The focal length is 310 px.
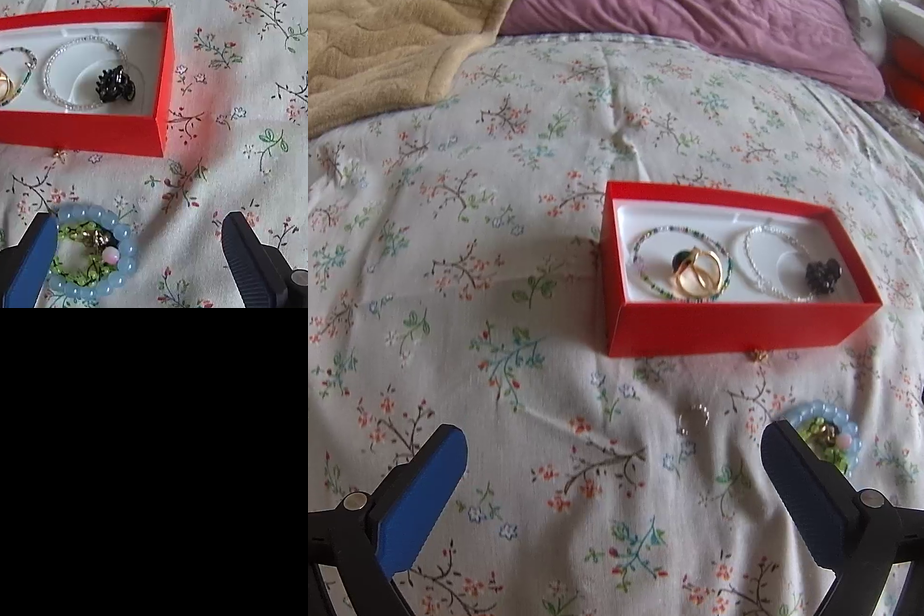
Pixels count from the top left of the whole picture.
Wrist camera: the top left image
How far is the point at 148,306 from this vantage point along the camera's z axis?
0.182 meters

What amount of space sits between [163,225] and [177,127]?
74mm

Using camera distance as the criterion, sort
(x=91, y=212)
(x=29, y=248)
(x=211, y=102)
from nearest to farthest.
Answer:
(x=29, y=248)
(x=91, y=212)
(x=211, y=102)

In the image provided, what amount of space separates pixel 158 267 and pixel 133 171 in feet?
0.225

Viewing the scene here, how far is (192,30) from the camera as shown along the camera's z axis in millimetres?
259

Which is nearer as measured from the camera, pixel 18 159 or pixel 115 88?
pixel 115 88

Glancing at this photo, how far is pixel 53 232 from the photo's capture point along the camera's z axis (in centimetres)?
10.8

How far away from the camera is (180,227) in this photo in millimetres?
194

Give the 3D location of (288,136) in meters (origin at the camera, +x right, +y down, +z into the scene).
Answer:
(0.096, -0.012, 0.205)

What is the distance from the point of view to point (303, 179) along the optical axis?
19.3 cm

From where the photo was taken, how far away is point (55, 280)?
0.191 m

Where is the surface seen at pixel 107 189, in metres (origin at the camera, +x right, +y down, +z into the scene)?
(-0.033, 0.025, 0.214)

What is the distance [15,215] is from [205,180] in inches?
5.57

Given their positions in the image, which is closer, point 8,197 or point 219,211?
point 219,211

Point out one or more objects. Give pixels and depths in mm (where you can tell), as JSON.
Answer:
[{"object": "red box", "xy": [56, 129], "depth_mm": 198}, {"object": "blue bead bracelet", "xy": [93, 254]}, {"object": "black hair clip", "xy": [114, 86], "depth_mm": 191}]

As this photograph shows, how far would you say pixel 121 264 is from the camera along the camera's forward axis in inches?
7.55

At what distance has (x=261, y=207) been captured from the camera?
0.621ft

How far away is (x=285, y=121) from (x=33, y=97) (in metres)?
0.187
